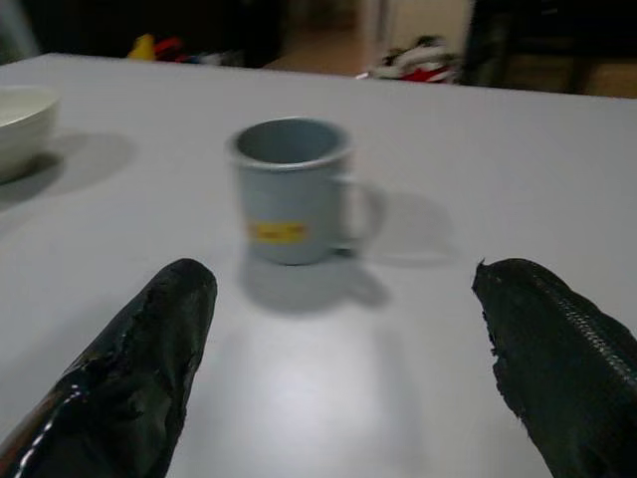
Operator: Someone wants to drag the grey-blue mug to the bowl located at column 18, row 139. Do they drag it right or left in the picture?
A. right B. left
Robot: B
Operator: If the grey-blue mug is the reference, is the bowl located at column 18, row 139 farther from the camera or closer?
A. farther B. closer
Robot: A
Operator: Does the grey-blue mug measure less than 0.2 meters in width?
A. No B. Yes
Robot: B
